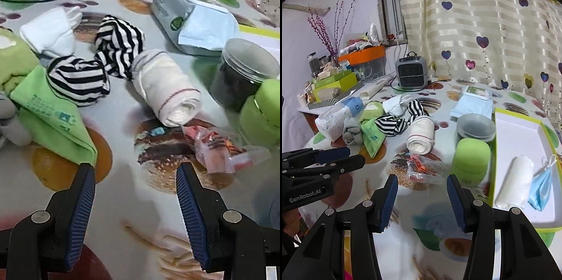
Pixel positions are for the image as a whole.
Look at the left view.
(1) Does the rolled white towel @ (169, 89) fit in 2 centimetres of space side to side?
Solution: no
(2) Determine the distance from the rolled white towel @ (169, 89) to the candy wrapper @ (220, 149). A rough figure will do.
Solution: ~7 centimetres
